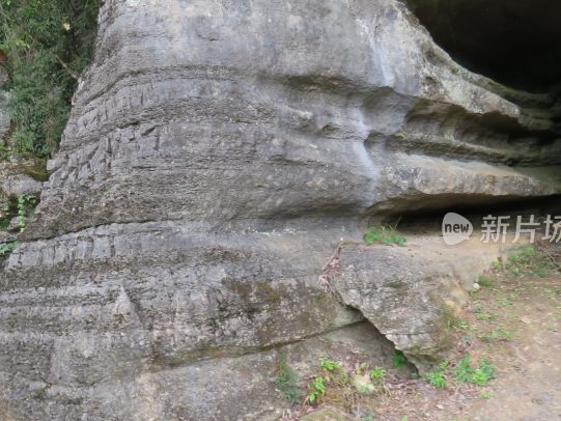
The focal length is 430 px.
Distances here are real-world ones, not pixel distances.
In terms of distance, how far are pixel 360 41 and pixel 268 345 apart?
321cm

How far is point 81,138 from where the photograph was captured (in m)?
4.20

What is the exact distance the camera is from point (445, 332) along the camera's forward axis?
12.7 feet

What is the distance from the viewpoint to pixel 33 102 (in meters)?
7.46

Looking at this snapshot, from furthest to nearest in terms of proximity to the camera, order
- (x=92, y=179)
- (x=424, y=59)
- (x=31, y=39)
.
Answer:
1. (x=31, y=39)
2. (x=424, y=59)
3. (x=92, y=179)

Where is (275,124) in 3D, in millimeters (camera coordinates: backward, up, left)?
(-4111, 804, 56)

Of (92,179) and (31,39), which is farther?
(31,39)

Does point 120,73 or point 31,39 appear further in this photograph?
point 31,39

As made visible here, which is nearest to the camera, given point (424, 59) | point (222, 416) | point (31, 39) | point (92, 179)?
point (222, 416)

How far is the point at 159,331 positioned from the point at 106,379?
20.3 inches

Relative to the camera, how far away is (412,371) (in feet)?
12.9

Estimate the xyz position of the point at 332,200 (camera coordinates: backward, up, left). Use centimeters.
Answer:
(-441, 9, -52)

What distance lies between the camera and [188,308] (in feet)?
10.7

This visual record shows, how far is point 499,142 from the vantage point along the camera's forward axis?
6.54 metres

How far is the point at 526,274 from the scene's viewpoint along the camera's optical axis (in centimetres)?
527

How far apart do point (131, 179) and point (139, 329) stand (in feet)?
4.05

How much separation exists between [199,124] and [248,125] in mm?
453

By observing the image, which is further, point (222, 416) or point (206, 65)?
point (206, 65)

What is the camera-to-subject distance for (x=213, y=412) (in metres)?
3.13

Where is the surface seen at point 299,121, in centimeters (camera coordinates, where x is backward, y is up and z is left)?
(-428, 86, -18)

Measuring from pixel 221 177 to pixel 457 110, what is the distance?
332cm

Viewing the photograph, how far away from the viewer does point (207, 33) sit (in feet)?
13.2

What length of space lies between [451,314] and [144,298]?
2.85 meters
